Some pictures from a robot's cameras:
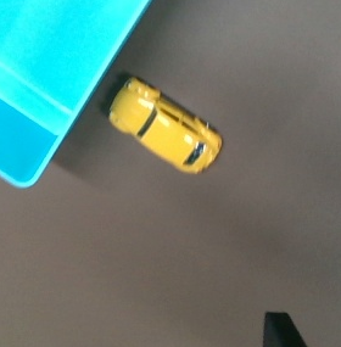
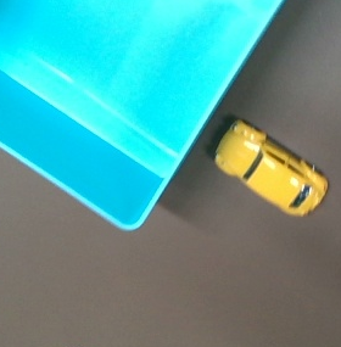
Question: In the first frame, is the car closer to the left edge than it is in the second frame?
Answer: Yes.

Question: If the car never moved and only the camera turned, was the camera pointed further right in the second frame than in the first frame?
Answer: No.

